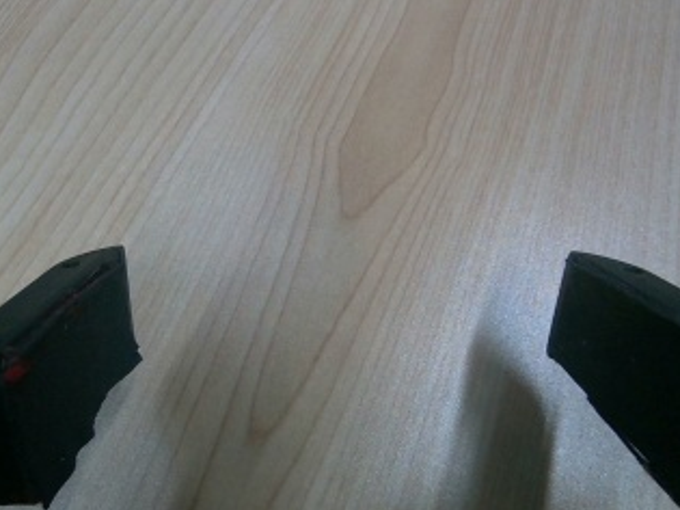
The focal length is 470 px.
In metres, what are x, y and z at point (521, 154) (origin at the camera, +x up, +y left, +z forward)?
(0.029, -0.051, 0.138)

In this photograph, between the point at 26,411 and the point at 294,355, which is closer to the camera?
the point at 26,411

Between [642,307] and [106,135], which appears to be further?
[106,135]

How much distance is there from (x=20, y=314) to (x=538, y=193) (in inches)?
4.87

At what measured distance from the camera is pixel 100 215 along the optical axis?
0.124m

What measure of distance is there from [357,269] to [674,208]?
3.40 inches

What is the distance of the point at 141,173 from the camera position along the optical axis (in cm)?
13.1

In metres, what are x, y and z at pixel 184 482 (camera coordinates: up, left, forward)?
(-0.048, 0.033, 0.096)

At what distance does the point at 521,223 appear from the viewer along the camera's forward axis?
12.8cm

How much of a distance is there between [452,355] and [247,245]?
0.189ft

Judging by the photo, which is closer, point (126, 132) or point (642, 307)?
point (642, 307)

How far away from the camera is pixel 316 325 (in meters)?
0.113

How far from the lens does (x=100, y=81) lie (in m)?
0.146

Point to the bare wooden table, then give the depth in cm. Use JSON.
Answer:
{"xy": [359, 126], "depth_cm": 14.1}

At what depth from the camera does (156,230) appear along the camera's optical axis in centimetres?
12.3

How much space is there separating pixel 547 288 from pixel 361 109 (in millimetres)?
73

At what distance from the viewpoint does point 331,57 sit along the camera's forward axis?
0.153 m

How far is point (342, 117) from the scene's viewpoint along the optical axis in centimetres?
14.2
